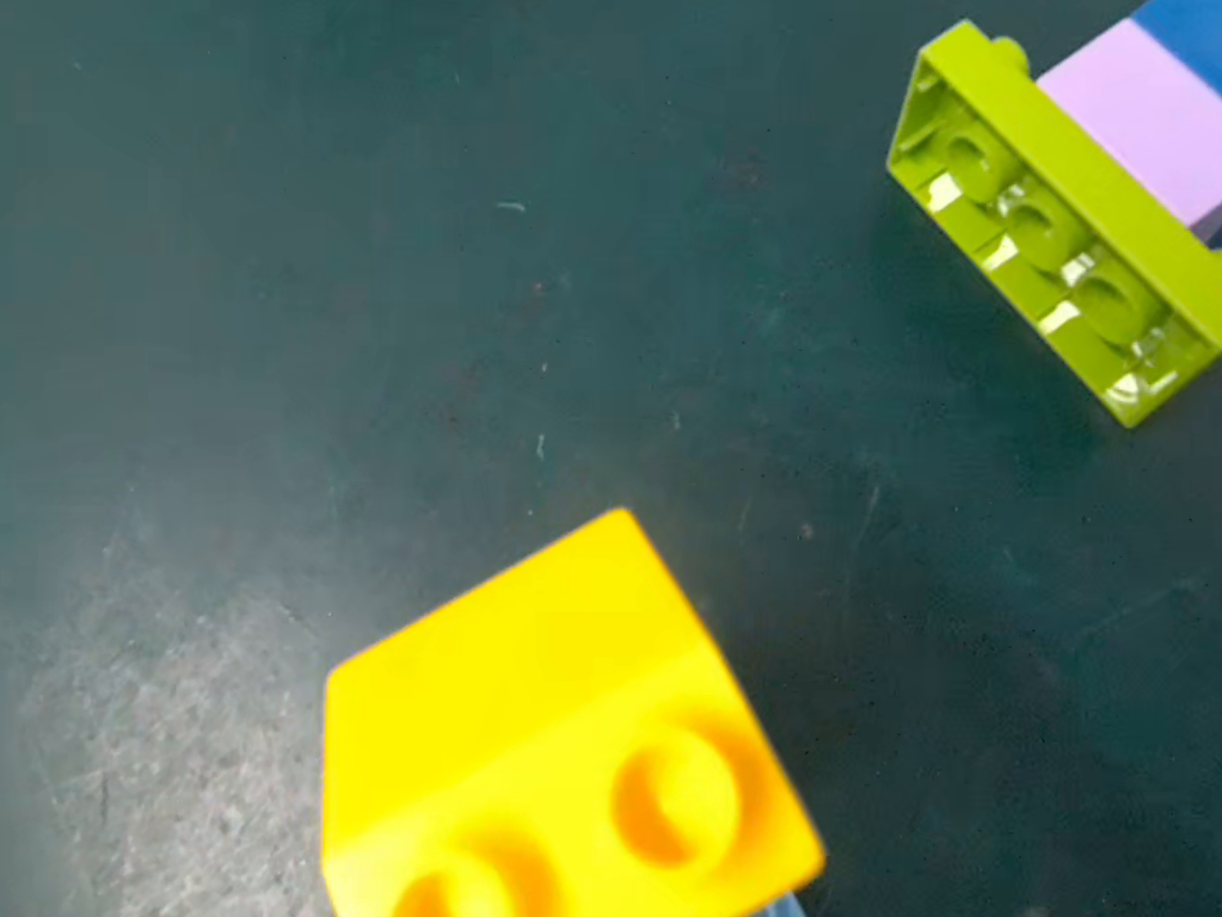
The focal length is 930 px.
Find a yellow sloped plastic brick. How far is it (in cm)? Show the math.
Position in the image: (563, 817)
Edge pixels: (336, 910), (736, 684)
Size in pixels = √((736 - 336)² + (910 - 684)²) = 459 px
Actual size ≈ 4.2 cm
Depth = focal length · actual size / size in pixels = 930 · 4.2 / 459 = 8.5 cm
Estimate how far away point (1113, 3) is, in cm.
19.0
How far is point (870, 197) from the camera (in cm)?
18.4
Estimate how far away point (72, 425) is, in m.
0.196
